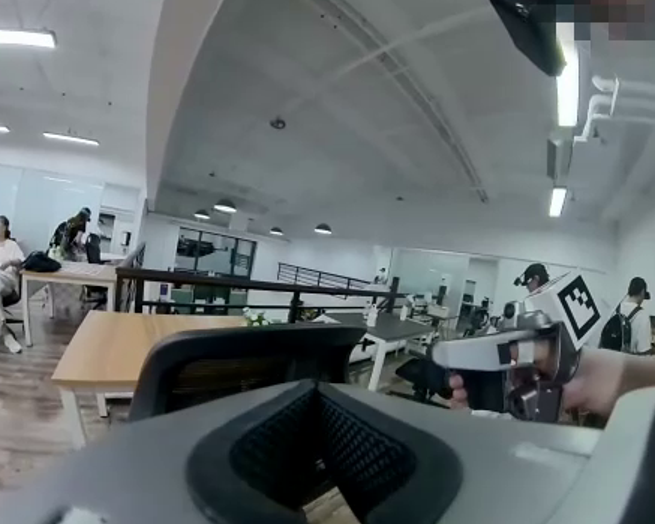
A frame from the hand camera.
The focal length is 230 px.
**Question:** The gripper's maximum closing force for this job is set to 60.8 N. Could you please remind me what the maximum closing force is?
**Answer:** It is 60.8 N.

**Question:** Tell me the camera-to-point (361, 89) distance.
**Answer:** 2.5 m

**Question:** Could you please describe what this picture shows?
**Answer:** It is a wide-angle view of a bright open-plan office with desks, chairs and several people, with a hand holding a gripper-like device on the right.

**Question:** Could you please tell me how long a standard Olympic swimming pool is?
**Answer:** A standard Olympic swimming pool is 50 metres long.

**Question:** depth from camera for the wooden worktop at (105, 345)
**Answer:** 0.7 m

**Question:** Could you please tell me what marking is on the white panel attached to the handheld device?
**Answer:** It has a black and white square marker pattern, similar to a fiducial tag.

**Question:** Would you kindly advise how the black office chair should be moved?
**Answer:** Please hold it firmly by its frame and move it slowly, keeping it clear of the desks and people nearby.

